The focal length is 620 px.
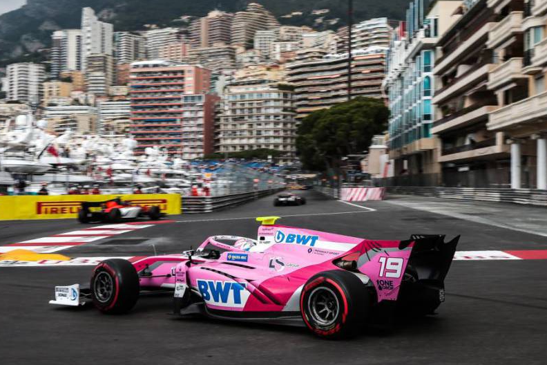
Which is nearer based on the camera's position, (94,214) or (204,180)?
(94,214)

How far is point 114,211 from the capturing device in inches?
911

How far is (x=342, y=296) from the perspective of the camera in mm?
5313

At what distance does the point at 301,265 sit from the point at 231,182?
3251 centimetres

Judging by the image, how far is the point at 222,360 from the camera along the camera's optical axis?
16.4 feet

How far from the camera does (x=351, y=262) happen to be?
588cm

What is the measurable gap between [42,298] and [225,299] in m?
3.05

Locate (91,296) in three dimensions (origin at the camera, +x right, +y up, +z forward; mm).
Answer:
(-2047, -1285, 7032)

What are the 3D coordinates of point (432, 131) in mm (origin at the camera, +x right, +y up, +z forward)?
(17586, 5615, 68891)

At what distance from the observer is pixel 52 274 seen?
1037 cm

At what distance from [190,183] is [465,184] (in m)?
25.6

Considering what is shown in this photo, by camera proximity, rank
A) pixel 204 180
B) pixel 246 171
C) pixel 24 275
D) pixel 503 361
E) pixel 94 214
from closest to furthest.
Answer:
pixel 503 361 < pixel 24 275 < pixel 94 214 < pixel 204 180 < pixel 246 171

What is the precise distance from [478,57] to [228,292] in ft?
189

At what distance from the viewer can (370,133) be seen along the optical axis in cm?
7565

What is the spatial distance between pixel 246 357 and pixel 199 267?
1.64 metres

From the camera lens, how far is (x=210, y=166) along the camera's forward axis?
108 ft

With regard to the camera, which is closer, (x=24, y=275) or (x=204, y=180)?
(x=24, y=275)

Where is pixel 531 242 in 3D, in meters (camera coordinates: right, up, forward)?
(6.11, -1.43, 14.86)

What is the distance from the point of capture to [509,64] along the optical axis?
41651 millimetres

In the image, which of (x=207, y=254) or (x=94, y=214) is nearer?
(x=207, y=254)

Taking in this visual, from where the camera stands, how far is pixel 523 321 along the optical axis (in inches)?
248

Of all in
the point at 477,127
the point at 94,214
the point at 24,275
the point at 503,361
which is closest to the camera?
the point at 503,361

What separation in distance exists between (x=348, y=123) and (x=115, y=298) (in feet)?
230
